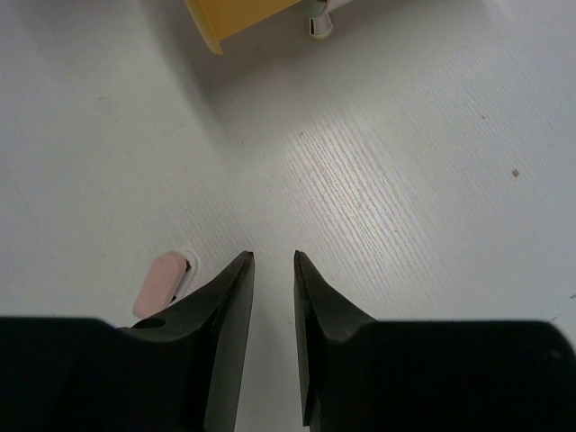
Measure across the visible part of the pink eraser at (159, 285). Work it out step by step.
True size: about 2.5 cm
Edges: (146, 279), (175, 293)
Size in the image = sqrt((175 - 146)^2 + (293 - 279)^2) = 32 px
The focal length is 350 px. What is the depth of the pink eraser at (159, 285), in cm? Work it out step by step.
Distance = focal length * true size / size in the image = 350 * 2.5 / 32 = 27.3 cm
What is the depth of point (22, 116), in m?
0.327
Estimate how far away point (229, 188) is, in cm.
31.2
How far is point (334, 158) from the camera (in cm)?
30.9
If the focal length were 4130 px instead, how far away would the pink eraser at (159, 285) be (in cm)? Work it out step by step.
Distance = focal length * true size / size in the image = 4130 * 2.5 / 32 = 322.7 cm
